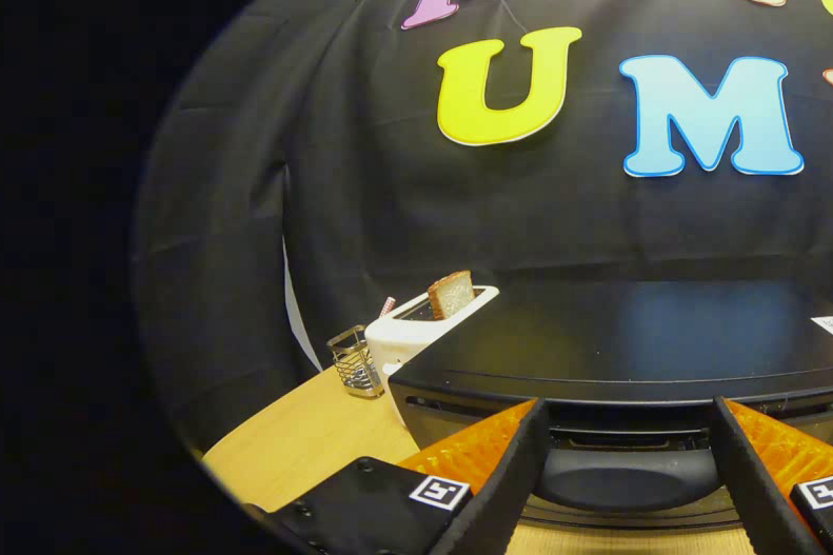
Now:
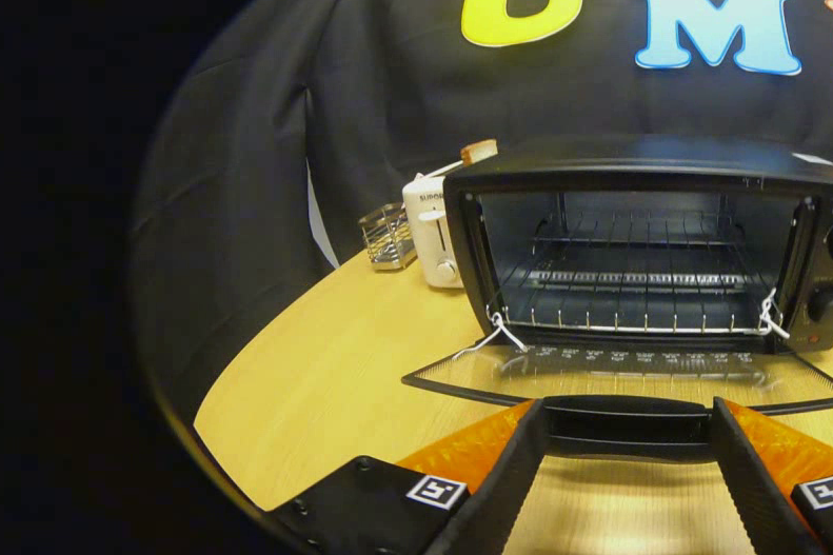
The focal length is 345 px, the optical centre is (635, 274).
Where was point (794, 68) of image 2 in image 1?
[796, 166]
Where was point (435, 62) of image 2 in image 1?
[412, 156]
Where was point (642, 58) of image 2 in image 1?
[632, 164]
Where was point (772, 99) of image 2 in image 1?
[772, 205]
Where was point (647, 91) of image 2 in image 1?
[636, 204]
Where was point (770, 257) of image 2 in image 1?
hidden
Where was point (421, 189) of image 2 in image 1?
[384, 333]
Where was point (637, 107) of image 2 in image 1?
[626, 226]
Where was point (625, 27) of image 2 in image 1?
[612, 124]
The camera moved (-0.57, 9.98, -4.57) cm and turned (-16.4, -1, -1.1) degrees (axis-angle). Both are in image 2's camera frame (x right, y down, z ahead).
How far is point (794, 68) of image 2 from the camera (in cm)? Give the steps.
Same point in image 1: (796, 166)
Lens distortion: too large to triangulate
Depth by eye ~ 54.3 cm
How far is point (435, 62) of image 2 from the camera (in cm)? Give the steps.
Same point in image 1: (412, 156)
Lens distortion: too large to triangulate
Depth by eye ~ 52.1 cm
